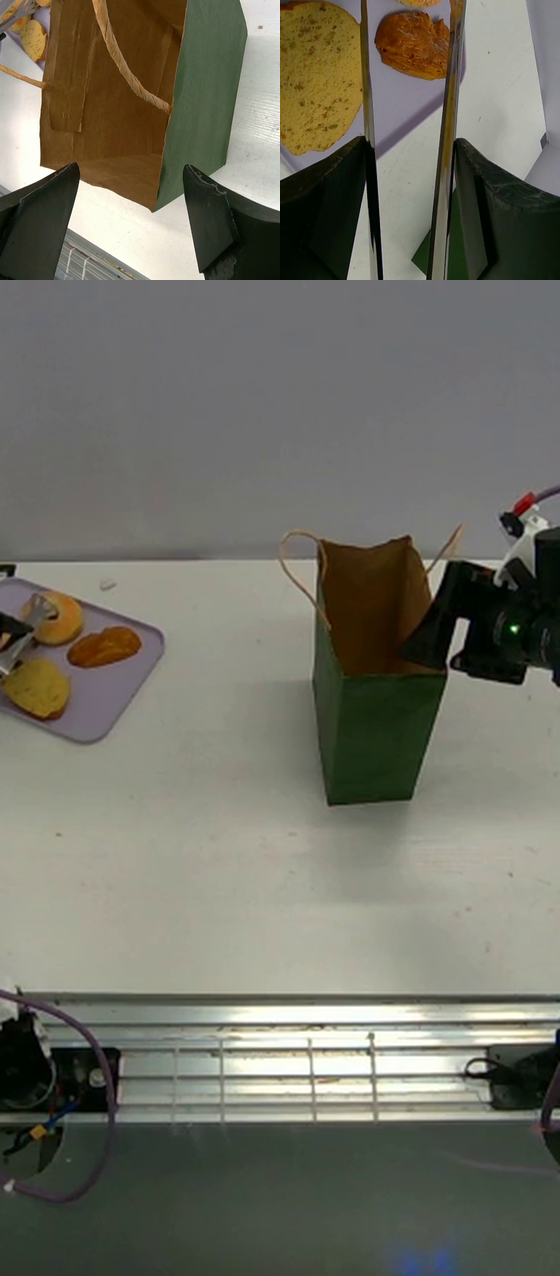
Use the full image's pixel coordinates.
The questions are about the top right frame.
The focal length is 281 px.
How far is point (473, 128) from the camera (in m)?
0.47
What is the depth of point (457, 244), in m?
0.50
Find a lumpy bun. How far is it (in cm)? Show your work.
Pixel: (411, 45)
Opposite edges: (408, 75), (416, 11)
Size in the image = sqrt((416 - 408)^2 + (75 - 11)^2) = 64 px
Physical size: about 5.9 cm
Depth = focal length * physical size / size in the image = 281 * 5.9 / 64 = 25.9 cm
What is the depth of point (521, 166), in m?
0.84
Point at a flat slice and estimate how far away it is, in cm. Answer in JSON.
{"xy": [304, 73], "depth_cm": 18.0}
